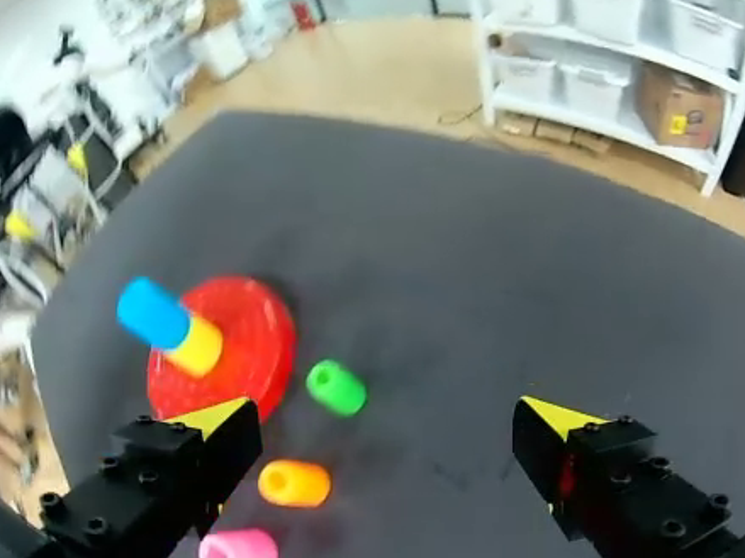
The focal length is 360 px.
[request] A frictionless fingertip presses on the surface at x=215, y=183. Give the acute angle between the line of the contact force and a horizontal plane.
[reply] 90°.
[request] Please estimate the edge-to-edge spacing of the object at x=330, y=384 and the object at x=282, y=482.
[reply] 0.044 meters.
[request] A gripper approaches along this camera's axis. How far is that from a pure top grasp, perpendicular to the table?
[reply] 37°.
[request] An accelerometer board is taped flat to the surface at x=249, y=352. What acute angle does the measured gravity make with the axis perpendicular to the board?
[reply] 3°.
